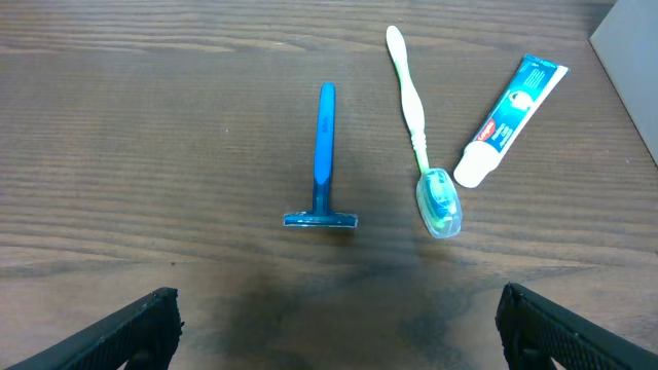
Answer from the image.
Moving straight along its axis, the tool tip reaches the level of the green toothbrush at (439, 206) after 9.0 centimeters.
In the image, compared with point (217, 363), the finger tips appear higher.
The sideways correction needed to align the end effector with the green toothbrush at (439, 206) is 6.0 centimeters right.
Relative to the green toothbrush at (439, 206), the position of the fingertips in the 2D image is lower.
